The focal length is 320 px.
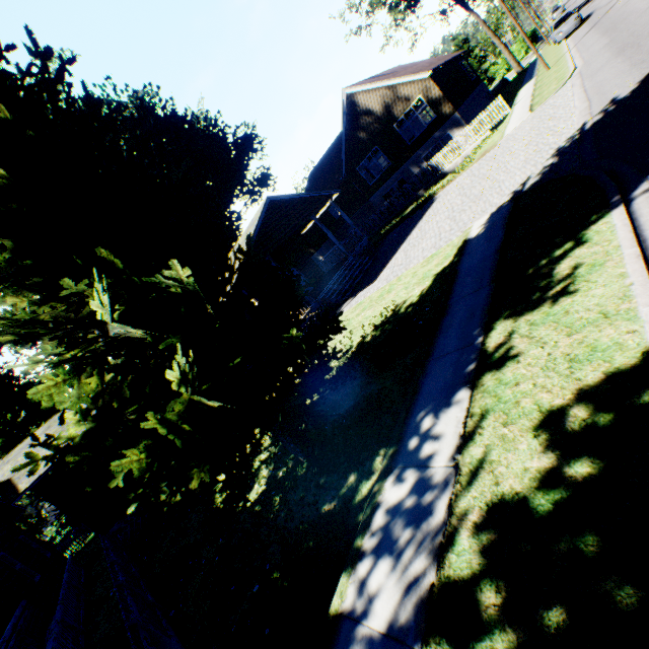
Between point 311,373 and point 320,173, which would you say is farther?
point 320,173

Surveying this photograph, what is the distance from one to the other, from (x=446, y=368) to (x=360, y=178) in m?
29.9

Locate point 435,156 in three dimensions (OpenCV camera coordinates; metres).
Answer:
(8.59, -12.99, 25.11)

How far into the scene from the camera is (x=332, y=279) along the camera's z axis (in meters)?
19.7

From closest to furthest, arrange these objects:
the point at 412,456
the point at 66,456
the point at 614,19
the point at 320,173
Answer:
the point at 412,456, the point at 66,456, the point at 614,19, the point at 320,173

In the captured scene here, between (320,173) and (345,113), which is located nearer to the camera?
(345,113)

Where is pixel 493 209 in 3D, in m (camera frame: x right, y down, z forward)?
(5.02, -3.42, 9.66)

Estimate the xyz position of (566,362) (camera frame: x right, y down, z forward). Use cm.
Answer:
(283, 44, 379)

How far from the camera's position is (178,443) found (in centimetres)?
424

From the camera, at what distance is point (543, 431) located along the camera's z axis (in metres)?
3.39

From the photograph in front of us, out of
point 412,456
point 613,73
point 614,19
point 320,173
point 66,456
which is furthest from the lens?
point 320,173

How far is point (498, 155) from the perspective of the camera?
48.6ft

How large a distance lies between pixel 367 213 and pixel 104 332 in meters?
37.3

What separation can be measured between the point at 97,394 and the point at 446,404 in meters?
5.78

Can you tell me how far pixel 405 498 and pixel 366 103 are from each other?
3098cm

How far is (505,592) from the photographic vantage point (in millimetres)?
2623

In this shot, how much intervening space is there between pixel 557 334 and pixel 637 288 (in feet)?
3.08

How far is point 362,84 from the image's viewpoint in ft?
86.8

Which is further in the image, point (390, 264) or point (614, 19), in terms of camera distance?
point (614, 19)

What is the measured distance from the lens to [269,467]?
848 centimetres

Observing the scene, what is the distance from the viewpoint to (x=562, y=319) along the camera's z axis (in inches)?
170

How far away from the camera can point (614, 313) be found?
12.4 feet

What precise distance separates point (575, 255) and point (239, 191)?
1613 inches
